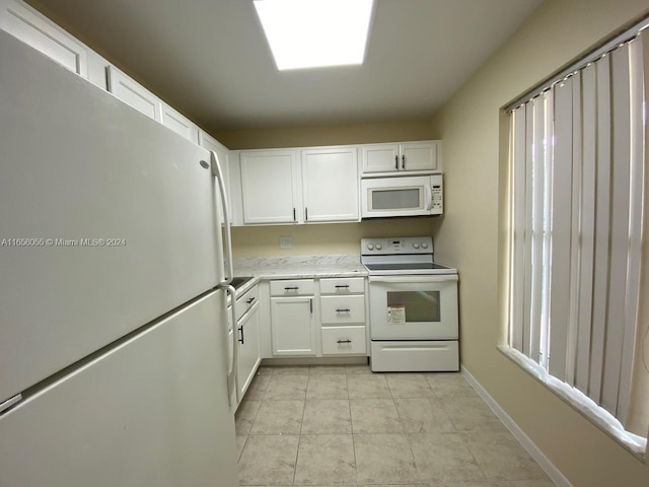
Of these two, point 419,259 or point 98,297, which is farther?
point 419,259

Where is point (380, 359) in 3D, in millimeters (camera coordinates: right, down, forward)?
(502, 1037, 2203)

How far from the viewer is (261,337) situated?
2.32 m

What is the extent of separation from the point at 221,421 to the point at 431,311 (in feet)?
6.00

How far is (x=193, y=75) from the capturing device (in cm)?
172

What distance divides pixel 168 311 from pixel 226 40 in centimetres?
151

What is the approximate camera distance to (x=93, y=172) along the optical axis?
490mm

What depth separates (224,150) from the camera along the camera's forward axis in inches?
92.7

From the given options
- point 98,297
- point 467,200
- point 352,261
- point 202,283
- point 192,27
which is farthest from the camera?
point 352,261

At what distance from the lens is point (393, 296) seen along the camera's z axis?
221cm

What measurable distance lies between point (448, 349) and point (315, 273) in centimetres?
135

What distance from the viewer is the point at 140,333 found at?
60cm

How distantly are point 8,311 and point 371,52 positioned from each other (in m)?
1.91

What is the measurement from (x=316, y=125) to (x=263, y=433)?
2.72 metres

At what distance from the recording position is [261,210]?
251cm

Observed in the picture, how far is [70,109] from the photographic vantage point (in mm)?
446

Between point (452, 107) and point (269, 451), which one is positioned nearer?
point (269, 451)

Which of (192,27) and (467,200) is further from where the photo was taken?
(467,200)

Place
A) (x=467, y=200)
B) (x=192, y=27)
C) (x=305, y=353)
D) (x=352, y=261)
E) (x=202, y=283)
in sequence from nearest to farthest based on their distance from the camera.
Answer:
(x=202, y=283) < (x=192, y=27) < (x=467, y=200) < (x=305, y=353) < (x=352, y=261)

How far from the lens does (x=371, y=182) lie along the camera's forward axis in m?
2.40

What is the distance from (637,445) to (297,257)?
2.44m

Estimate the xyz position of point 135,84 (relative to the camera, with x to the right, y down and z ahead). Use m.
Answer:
(-0.92, -0.77, 1.20)

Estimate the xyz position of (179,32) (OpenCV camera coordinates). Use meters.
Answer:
(-0.78, -1.14, 1.34)
